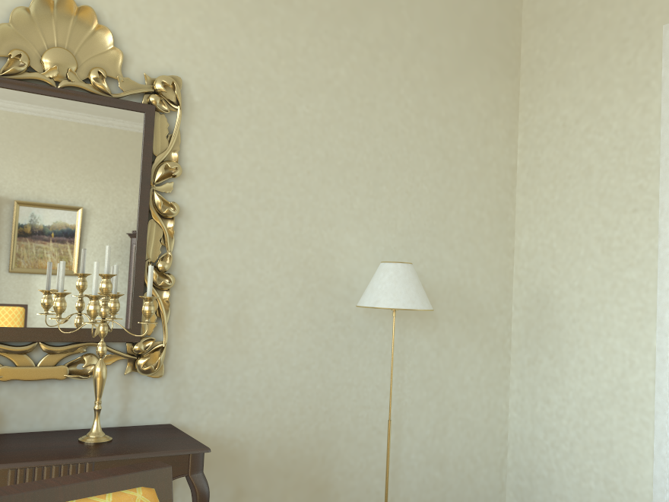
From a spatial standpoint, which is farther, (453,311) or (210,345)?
(453,311)

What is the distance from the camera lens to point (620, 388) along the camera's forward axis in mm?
3529

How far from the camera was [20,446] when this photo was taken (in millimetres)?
2428

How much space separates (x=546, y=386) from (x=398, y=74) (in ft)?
6.48

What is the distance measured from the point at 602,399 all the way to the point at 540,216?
1.11m

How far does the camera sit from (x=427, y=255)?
3849 millimetres

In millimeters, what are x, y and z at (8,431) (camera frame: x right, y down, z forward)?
(-1311, 727, 2681)

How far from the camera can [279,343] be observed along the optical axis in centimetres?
334

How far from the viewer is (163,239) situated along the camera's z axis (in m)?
3.02

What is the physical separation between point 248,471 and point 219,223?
120cm

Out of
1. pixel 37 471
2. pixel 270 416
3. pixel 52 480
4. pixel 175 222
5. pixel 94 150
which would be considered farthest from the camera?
pixel 270 416

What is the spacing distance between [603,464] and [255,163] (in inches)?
94.2

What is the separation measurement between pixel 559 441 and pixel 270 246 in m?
1.99

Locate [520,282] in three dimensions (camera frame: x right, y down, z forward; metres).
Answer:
(1.14, 0.19, 4.16)

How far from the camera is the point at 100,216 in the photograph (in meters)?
2.85

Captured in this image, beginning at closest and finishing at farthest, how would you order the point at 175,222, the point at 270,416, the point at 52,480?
1. the point at 52,480
2. the point at 175,222
3. the point at 270,416

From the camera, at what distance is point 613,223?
3637 mm

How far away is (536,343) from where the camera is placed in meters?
4.02

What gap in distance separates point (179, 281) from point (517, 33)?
268cm

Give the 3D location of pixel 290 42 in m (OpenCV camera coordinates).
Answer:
(-0.23, -1.06, 3.41)

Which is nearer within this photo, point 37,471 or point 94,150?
point 37,471

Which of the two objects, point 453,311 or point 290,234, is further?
point 453,311

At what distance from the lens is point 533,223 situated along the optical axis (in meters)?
4.10
